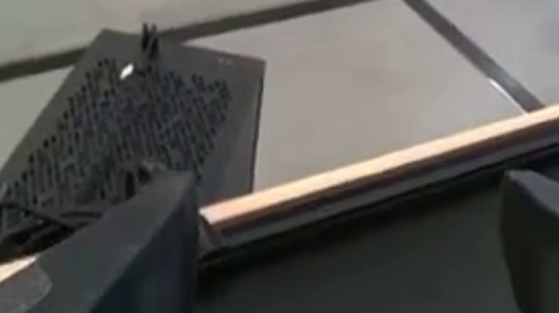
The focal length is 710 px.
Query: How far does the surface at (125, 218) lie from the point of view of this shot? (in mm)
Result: That's 90 millimeters.
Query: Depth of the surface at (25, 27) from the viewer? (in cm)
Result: It's about 203.8 centimeters away.
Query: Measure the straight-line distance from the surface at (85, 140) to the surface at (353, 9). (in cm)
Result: I'd say 153.3 centimeters.
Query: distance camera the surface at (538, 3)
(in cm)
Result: 235.2 centimeters from the camera.
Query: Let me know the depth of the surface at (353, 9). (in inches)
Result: The camera is 87.5 inches from the surface at (353, 9).
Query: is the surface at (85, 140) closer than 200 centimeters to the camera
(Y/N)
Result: Y
